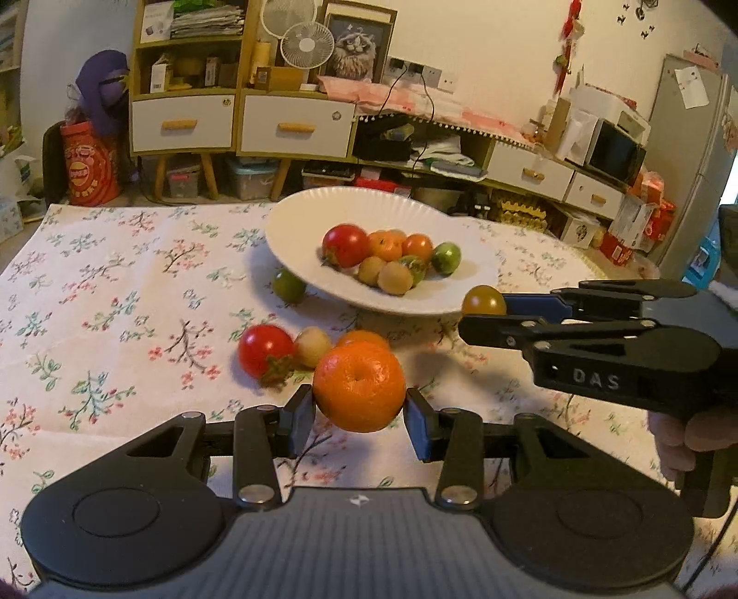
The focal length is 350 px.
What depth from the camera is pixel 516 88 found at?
3.821ft

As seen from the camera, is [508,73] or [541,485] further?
[508,73]

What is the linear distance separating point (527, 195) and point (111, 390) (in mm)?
1559

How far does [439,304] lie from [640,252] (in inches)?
79.25

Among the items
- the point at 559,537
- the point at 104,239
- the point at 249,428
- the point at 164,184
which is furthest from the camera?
the point at 164,184

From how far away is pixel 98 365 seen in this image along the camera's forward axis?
180mm

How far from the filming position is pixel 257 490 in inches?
2.36

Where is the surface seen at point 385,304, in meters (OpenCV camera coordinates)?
(0.017, -0.007, 0.223)

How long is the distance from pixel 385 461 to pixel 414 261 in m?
0.161

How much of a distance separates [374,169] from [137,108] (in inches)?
33.49

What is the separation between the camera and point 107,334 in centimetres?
20.0

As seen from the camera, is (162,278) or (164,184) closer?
(162,278)

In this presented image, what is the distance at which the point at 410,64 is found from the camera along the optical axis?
106.4 cm

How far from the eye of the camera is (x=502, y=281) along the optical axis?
1.134ft

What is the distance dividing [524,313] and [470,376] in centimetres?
6.7

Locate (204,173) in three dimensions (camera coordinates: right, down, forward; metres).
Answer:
(-0.539, -0.499, 1.044)

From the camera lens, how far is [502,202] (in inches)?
51.01

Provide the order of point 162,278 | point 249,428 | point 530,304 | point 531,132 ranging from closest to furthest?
point 249,428 < point 530,304 < point 162,278 < point 531,132

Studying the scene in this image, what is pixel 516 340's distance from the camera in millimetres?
154

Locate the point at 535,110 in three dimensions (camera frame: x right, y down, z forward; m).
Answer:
(0.823, -0.959, 1.237)

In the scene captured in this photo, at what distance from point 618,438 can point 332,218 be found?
0.333m

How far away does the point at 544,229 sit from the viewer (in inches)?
54.88
